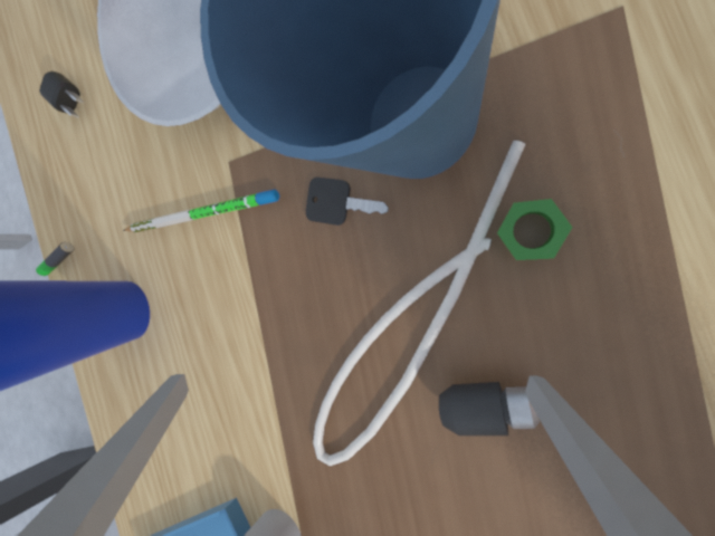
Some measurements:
By how much should the gripper move forward to bring its tips level with the cup located at (353, 77)?
1. 2.2 in 2. 3.8 in
Answer: 2
By how much should the gripper move forward to bring its tips level with the bowl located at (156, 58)?
1. 4.1 in 2. 2.2 in 3. 7.6 in
Answer: 3
By how much should the gripper move forward to bring its tips level with the nut?
1. 4.6 in 2. 2.2 in 3. 1.0 in
Answer: 2
By how much should the gripper move forward to bring its tips level with the cup located at (64, 324)?
1. 1.2 in 2. 3.6 in 3. 1.8 in 4. 2.5 in
Answer: 2
By how much should the gripper move forward to bring its tips level with the pencil?
1. 5.5 in 2. 43.1 in 3. 10.9 in 4. 21.7 in
Answer: 1
